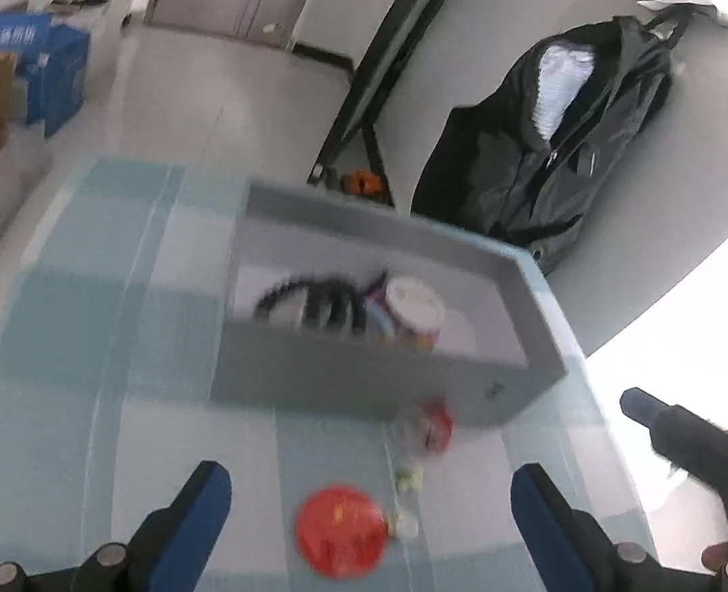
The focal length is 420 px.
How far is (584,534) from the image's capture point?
6.6 centimetres

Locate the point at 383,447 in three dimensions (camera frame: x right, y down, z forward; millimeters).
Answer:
(10, 77, 203)

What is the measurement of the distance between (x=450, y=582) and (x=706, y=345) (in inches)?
19.74

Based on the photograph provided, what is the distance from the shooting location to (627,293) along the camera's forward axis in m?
0.43

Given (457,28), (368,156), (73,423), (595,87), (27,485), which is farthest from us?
(368,156)

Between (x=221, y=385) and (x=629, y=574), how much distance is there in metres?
0.17

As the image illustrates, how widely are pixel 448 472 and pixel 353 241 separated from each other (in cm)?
14.4

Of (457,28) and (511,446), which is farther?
(457,28)

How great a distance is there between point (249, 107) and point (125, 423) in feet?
4.80

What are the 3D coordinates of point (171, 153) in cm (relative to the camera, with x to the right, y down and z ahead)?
(-52.0, -40.8, 100.4)

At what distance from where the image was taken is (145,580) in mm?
54

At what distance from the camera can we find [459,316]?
298mm

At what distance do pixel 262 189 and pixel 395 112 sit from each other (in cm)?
127.4

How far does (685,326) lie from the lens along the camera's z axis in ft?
1.31

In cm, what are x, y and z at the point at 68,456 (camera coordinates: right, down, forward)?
(-12.4, 6.1, 13.0)

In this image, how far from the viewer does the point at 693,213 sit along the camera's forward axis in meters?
0.36

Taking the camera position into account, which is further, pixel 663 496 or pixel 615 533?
pixel 663 496

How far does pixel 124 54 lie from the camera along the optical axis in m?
1.38

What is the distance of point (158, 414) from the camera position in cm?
16.3

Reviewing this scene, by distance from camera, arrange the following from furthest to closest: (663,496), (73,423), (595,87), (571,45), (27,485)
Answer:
1. (663,496)
2. (595,87)
3. (571,45)
4. (73,423)
5. (27,485)

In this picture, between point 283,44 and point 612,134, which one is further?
point 283,44

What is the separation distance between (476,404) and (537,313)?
72 millimetres

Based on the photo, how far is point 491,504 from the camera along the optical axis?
7.98 inches
